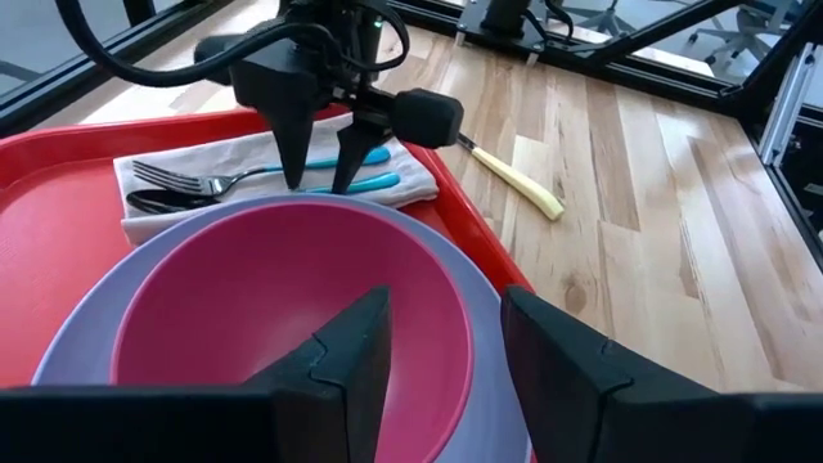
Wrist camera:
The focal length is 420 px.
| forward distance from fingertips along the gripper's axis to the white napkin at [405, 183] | 26 centimetres. |
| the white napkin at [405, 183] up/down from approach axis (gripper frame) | Down by 3 centimetres. |
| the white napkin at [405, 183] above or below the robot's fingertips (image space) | Above. |
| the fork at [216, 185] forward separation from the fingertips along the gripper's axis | 23 centimetres. |
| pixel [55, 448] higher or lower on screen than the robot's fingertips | Lower. |
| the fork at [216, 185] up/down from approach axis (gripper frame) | Down by 2 centimetres. |
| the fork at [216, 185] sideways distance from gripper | Left by 17 centimetres. |
